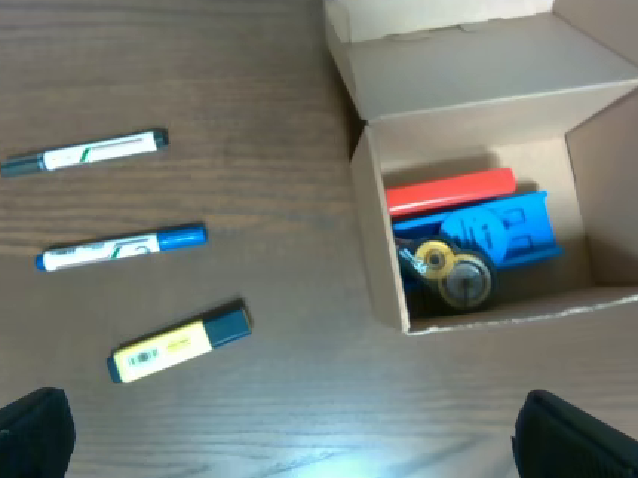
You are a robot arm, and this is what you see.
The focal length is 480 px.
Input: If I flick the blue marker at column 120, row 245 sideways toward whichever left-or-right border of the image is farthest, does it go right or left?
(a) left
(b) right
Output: b
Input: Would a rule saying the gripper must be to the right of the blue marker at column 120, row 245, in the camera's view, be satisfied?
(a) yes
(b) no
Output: a
